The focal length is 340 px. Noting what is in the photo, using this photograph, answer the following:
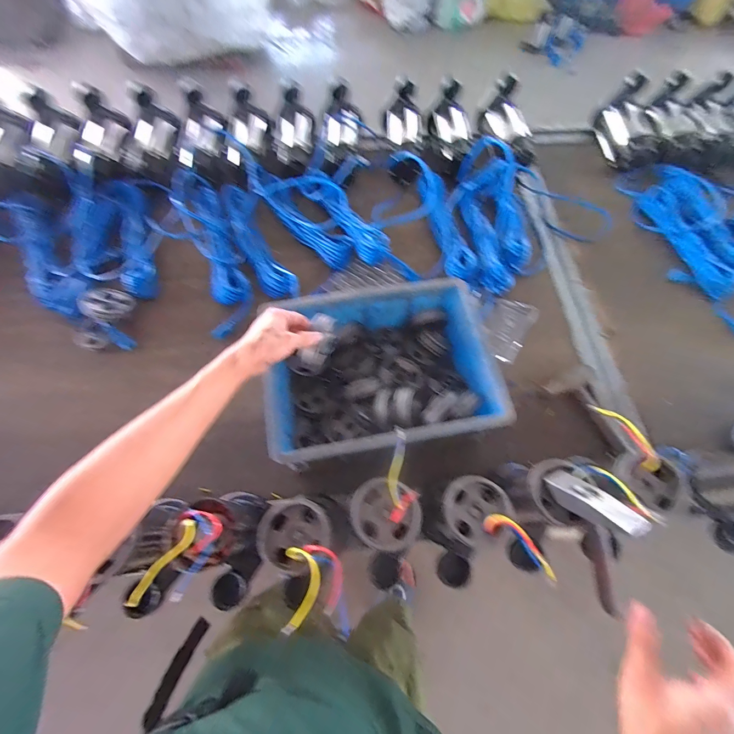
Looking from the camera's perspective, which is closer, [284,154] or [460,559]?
[460,559]

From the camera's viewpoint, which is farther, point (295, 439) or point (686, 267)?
point (686, 267)

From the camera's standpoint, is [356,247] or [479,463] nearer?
[479,463]

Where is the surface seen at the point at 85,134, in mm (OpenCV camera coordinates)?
(-766, -632, 933)

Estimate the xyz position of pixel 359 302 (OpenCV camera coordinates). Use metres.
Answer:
(-0.017, -0.134, 0.713)

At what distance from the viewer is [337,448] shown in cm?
54.9

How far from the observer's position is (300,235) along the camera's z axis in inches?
34.29

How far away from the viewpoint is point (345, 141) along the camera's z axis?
3.204 feet

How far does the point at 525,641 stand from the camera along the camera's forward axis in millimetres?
1079

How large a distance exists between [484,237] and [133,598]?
3.096 ft

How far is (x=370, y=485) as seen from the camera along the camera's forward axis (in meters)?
0.490

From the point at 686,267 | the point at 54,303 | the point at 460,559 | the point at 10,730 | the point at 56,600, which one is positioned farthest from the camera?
the point at 686,267

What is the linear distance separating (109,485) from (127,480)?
0.014 metres

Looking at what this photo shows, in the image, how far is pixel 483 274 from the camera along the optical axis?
0.830 meters

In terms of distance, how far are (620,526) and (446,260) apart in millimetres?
624

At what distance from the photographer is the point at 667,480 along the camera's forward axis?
50.2 cm

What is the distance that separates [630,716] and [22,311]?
1234 mm

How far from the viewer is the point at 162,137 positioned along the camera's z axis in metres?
0.975

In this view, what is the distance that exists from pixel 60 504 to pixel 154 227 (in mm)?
731

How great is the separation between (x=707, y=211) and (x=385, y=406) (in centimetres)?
107.1

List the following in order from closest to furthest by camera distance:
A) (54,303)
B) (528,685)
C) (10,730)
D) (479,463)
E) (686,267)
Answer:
1. (10,730)
2. (479,463)
3. (54,303)
4. (686,267)
5. (528,685)

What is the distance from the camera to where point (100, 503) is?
0.320 meters

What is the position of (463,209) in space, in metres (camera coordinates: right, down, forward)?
(0.258, -0.422, 0.919)
